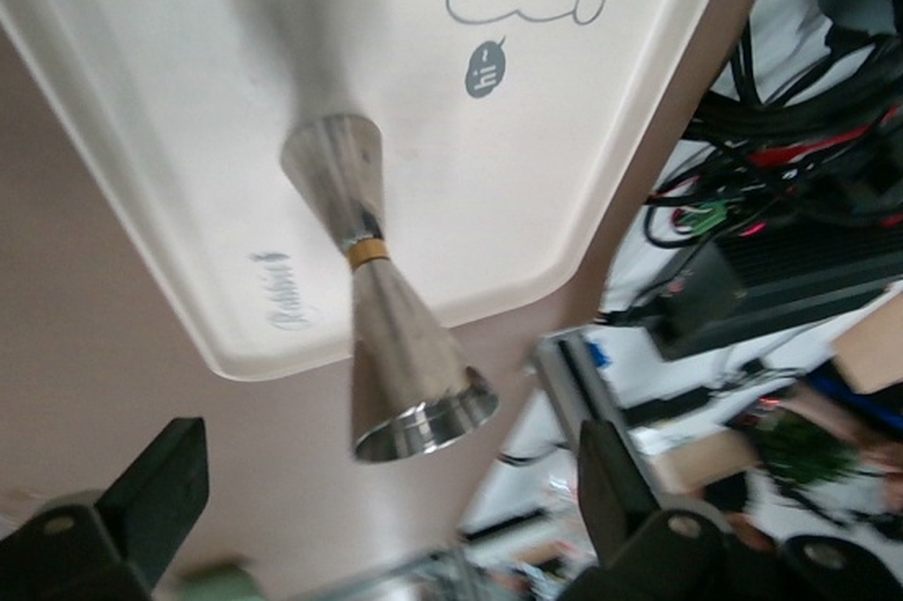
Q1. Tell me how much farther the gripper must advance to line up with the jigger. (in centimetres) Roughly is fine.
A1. 3 cm.

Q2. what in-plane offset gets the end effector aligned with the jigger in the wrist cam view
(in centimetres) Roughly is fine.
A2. Left 1 cm / up 3 cm.

